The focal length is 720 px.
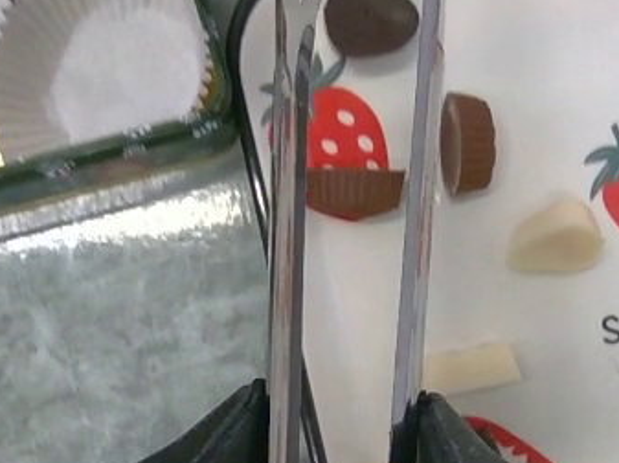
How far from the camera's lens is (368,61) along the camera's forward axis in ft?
0.92

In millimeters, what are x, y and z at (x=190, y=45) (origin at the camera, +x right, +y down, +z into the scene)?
(-43, -67, 275)

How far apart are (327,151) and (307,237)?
34mm

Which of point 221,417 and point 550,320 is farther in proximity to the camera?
point 550,320

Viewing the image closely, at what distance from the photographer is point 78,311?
0.892ft

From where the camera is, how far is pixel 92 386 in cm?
26.9

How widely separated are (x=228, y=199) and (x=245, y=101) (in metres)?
0.04

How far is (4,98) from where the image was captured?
25.2 cm

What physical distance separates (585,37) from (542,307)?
4.27 inches

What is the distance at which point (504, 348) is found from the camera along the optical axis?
25.5 centimetres

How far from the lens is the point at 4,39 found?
250 millimetres

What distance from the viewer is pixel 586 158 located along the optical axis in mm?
281

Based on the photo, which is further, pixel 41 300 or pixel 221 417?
pixel 41 300

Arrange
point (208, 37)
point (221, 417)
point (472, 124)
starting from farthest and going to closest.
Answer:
point (472, 124) > point (208, 37) > point (221, 417)

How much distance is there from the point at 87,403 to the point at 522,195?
18.3 cm

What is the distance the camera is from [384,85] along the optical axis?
281 mm

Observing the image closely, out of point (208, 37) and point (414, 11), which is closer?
point (208, 37)

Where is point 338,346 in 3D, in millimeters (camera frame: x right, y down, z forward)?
(11, 44, 269)

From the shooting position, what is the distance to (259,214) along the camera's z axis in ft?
0.88

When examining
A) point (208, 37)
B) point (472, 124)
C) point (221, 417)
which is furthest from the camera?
point (472, 124)

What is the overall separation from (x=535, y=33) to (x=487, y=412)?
0.15 metres

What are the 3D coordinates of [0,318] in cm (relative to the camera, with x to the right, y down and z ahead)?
(-11.3, 3.3, 27.1)

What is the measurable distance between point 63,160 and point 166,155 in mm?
36
